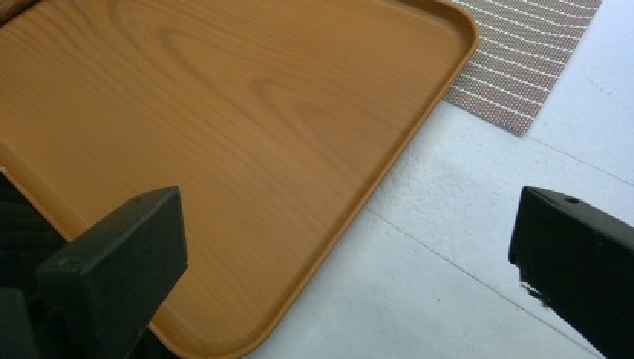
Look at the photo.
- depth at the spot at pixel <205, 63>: 23.8 cm
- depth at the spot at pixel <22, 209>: 19.5 cm
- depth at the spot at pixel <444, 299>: 15.9 cm
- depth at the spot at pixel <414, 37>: 23.0 cm
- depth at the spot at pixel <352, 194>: 18.4 cm
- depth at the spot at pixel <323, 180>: 18.9 cm
